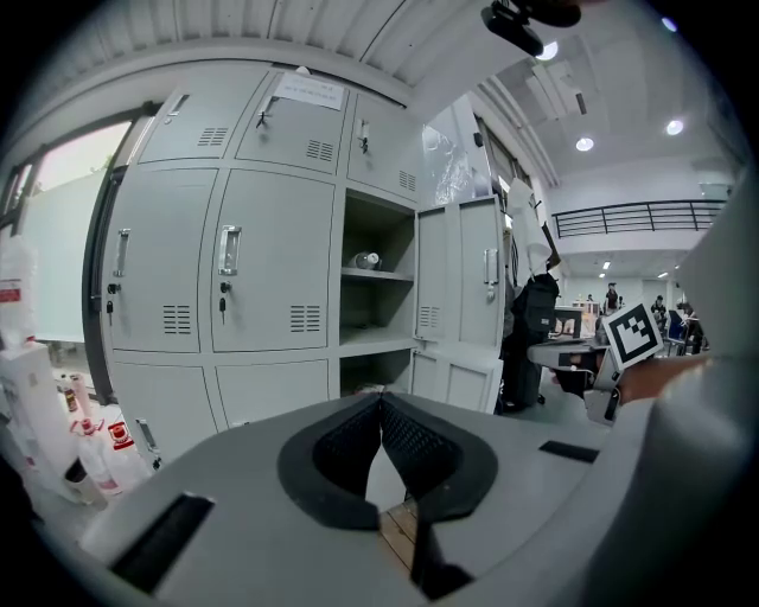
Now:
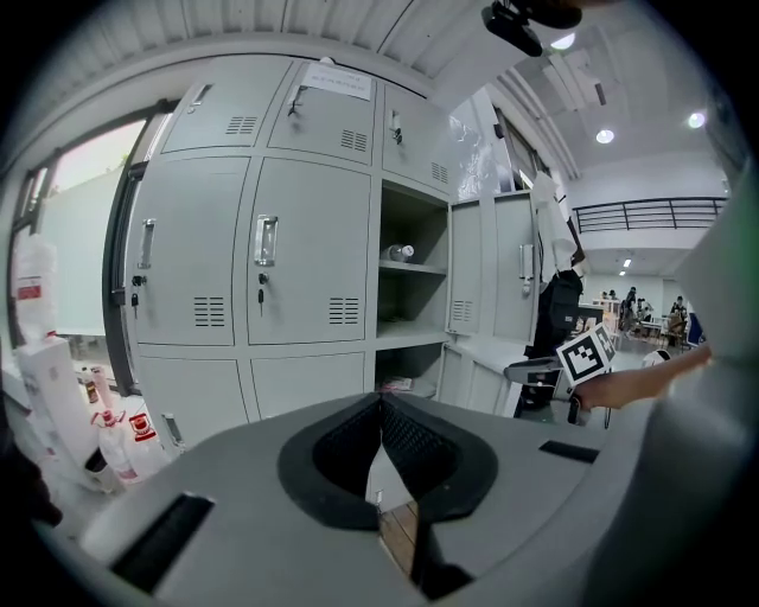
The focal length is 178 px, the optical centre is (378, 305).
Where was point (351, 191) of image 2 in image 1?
[314, 201]
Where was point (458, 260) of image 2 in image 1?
[424, 266]
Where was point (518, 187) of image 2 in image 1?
[497, 195]
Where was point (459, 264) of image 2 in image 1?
[425, 271]
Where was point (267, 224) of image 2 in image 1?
[231, 235]
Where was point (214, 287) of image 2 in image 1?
[181, 296]
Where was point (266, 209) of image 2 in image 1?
[230, 219]
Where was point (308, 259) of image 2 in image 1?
[270, 268]
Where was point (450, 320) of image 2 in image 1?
[416, 326]
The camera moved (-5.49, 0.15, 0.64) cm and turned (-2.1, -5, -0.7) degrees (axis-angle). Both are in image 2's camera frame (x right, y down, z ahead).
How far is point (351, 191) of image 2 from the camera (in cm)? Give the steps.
In image 1: (314, 201)
Lens distortion: too large to triangulate
Estimated depth ≈ 38.5 cm
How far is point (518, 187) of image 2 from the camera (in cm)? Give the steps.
In image 1: (497, 195)
Lens distortion: too large to triangulate
Estimated depth ≈ 200.5 cm
